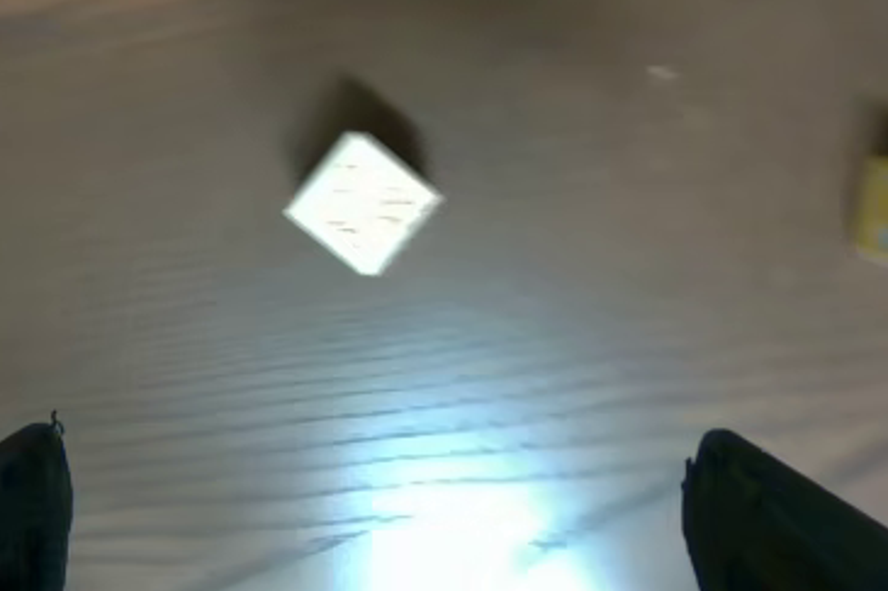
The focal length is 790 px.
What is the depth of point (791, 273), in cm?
25.0
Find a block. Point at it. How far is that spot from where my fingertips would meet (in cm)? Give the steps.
Where the fingertips would meet: at (370, 470), depth ≈ 9.5 cm
Block: at (363, 203), depth ≈ 22.1 cm
Ahead = object depth − fingertip depth = 22.1 − 9.5 = 12.6 cm
Right of the fingertips ≈ -0.3 cm
Down from the fingertips ≈ -3.0 cm
Straight-line distance = √(ahead² + right² + down²) = √(12.6² + (-0.3)² + (-3.0)²) = 13.0 cm
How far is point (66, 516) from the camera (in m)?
0.097
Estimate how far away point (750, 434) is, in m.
0.253
